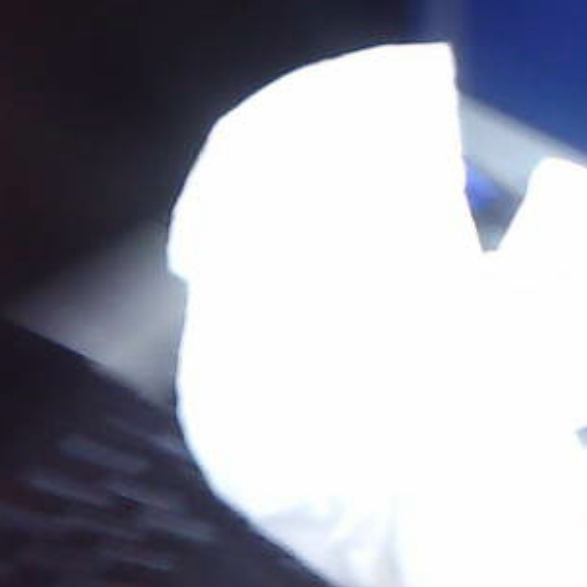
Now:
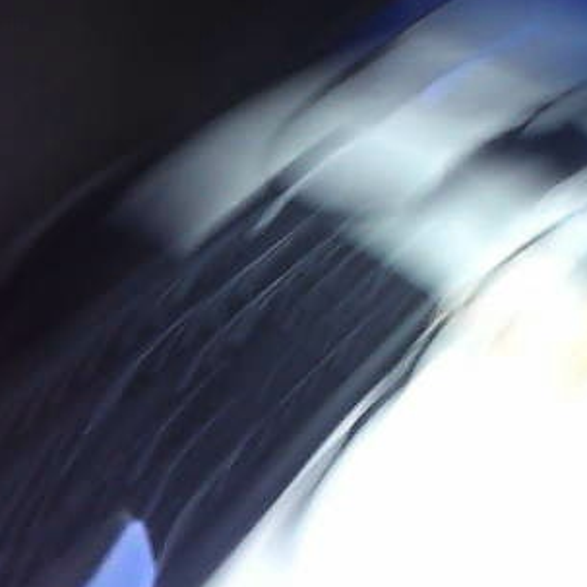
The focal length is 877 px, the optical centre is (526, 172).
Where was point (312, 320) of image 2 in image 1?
[174, 581]
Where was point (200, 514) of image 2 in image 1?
out of view
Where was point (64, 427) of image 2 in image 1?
out of view
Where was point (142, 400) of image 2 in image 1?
out of view
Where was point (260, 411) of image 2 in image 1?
out of view
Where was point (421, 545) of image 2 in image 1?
out of view
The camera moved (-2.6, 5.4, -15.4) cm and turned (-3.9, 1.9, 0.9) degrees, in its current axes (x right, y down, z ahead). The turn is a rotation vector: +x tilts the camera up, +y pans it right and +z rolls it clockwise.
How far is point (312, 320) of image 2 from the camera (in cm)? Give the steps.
Match in image 1: (174, 581)
Lens distortion: small
With the camera's turn undone = (174, 581) rotated by (3.9, -1.9, -0.9) degrees = (157, 521)
Parallax in y = 521 - 320 = 201 px
Pixels from centre = 521 - 172 = 349 px
Depth = (focal length * move down - pixels from centre * move ahead) / parallax = (877 * 5.4 - 349 * (-15.4)) / 201 = (4735.8 - (-5374.6)) / 201 = 10110.4 / 201 = 50.3 cm
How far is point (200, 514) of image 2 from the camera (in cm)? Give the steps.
Match in image 1: out of view, so can't triangulate
Depth ~ 43.1 cm
